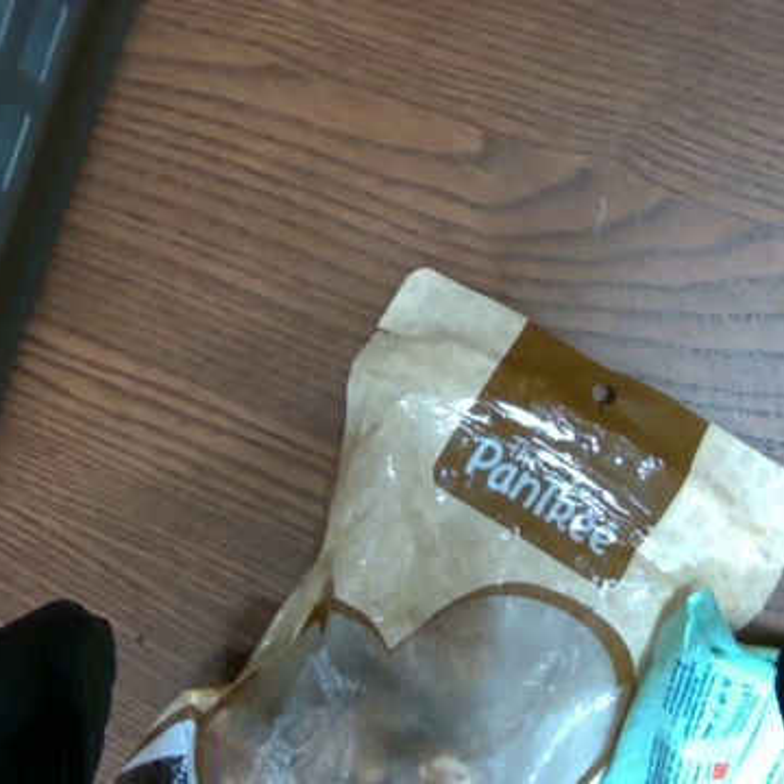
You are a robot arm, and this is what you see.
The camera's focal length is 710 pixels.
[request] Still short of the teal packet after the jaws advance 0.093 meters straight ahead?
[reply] nope
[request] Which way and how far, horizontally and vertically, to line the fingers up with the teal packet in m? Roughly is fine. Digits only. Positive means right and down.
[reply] (0.08, 0.11)
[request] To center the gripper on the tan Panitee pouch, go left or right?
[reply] right
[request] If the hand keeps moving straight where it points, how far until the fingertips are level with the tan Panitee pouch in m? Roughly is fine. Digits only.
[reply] 0.11
